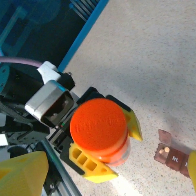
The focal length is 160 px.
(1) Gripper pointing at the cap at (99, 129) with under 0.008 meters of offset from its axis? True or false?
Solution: false
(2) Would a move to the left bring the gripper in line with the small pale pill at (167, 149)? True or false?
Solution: false
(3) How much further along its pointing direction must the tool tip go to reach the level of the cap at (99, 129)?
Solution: approximately 0.044 meters
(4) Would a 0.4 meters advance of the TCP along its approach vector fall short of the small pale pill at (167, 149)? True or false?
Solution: false
